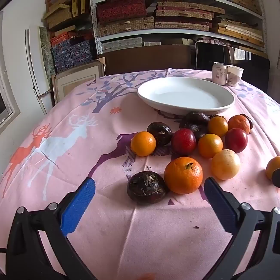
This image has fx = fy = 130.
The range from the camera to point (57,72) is 121.5 centimetres.
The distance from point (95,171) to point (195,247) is 17.0 centimetres.
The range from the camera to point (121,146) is 22.7 centimetres.
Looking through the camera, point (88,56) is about 112.8 centimetres away.
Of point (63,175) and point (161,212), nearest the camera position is point (161,212).
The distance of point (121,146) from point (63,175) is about 11.5 centimetres.
